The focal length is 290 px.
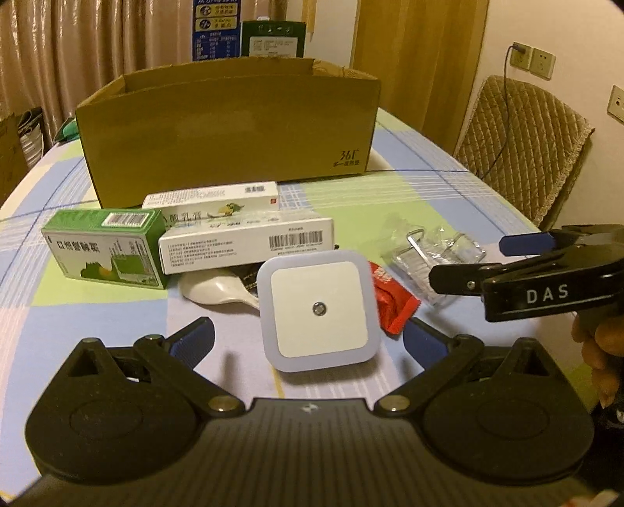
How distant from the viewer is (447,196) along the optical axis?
355 millimetres

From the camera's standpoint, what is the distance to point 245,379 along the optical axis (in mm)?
158

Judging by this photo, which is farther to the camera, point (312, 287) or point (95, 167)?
point (95, 167)

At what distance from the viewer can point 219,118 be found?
253 millimetres

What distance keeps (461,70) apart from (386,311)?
3.217 feet

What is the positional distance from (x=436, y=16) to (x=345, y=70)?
24.68 inches

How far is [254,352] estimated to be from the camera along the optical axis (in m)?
0.173

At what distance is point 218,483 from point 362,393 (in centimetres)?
13.9

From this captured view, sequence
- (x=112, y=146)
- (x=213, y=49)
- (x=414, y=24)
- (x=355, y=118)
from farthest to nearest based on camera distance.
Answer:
(x=414, y=24) → (x=213, y=49) → (x=355, y=118) → (x=112, y=146)

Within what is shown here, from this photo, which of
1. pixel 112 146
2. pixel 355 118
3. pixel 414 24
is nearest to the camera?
pixel 112 146

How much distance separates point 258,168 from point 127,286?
18.5 cm

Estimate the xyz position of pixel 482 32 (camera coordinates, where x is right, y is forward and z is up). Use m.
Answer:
(0.598, 0.658, 0.749)

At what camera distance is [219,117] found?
0.825ft

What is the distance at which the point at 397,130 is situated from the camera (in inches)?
21.12

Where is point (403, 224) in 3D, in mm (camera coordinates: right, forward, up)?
(98, 294, 25)

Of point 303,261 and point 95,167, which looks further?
point 95,167

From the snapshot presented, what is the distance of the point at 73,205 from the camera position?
0.275 meters

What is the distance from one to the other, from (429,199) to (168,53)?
1.430m

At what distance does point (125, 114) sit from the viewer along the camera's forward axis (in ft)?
0.689

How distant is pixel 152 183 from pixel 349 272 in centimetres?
23.2

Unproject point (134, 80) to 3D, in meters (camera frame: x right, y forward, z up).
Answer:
(-0.271, 0.333, 0.259)

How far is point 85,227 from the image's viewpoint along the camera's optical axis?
0.542 feet

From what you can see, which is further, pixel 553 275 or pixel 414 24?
pixel 414 24
